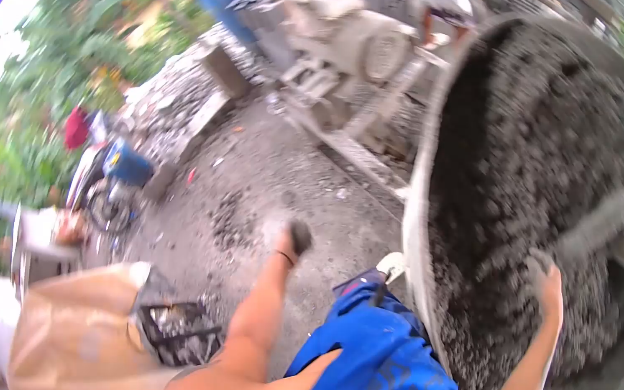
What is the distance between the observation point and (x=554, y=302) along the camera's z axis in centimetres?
26.1

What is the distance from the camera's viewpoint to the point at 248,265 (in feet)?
5.583

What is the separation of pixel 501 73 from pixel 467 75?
0.092 m

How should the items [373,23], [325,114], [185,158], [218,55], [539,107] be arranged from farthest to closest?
[185,158] → [218,55] → [325,114] → [373,23] → [539,107]

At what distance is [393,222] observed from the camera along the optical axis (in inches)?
56.29

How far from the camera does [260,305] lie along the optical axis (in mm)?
433

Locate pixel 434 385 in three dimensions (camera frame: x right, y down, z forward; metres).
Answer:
(0.151, 0.237, 0.232)

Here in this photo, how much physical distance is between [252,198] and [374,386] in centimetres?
169.8

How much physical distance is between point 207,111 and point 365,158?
5.504 feet

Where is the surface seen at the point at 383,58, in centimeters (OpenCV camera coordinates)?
(23.0, -47.3, 77.3)

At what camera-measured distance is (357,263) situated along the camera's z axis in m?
1.431

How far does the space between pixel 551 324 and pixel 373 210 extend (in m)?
1.244

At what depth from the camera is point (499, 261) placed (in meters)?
0.460

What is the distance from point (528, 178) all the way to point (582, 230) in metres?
0.228

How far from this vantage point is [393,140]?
1.197 metres

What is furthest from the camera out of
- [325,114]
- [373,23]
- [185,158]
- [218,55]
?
[185,158]

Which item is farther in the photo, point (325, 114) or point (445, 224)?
point (325, 114)

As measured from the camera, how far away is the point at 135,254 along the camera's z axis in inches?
83.81

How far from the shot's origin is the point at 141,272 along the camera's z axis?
912 millimetres

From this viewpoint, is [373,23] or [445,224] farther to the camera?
[373,23]

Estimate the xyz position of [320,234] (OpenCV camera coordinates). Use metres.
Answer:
(0.050, 0.243, 1.570)

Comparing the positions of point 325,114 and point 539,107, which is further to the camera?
point 325,114

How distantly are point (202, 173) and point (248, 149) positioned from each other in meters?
0.473
